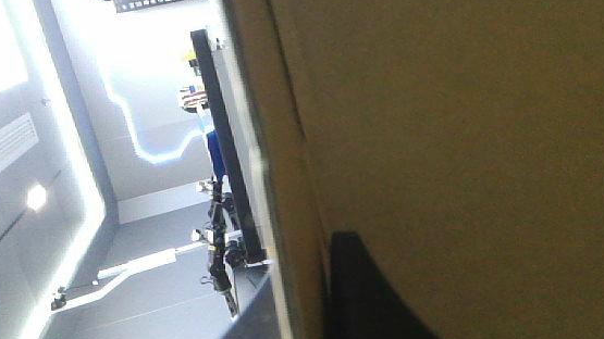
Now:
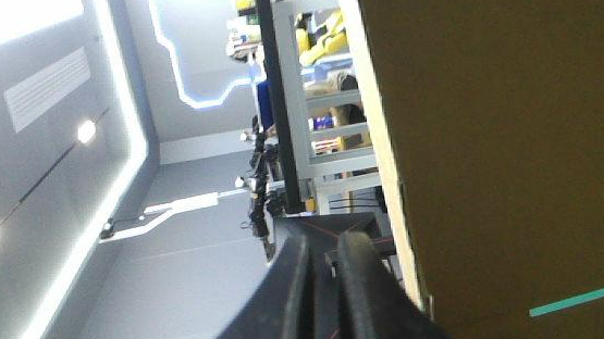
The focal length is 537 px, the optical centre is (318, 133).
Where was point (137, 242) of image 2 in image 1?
[92, 310]
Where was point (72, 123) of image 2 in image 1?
[21, 189]
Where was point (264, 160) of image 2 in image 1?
[222, 209]
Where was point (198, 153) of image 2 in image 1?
[158, 210]
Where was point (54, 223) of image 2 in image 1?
[5, 298]
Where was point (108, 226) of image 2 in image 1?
[58, 295]
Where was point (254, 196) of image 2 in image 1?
[212, 248]
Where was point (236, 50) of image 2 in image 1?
[186, 101]
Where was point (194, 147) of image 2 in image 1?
[153, 202]
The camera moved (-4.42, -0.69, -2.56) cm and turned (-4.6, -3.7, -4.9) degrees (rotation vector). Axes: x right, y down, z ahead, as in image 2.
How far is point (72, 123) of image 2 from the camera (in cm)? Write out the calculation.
In image 1: (21, 189)
Lens distortion: small
Without the rotation = (21, 189) rotated by (4.6, 3.7, 4.9) degrees = (64, 121)
Shift in x = 64 - 72 = -8 px, too small to triangulate
Depth by eye ≈ 398.6 cm
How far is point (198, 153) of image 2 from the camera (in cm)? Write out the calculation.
In image 1: (158, 210)
Lens distortion: small
Without the rotation = (158, 210) rotated by (4.6, 3.7, 4.9) degrees = (192, 153)
Shift in x = 192 - 198 = -6 px, too small to triangulate
Depth by eye ≈ 532.8 cm
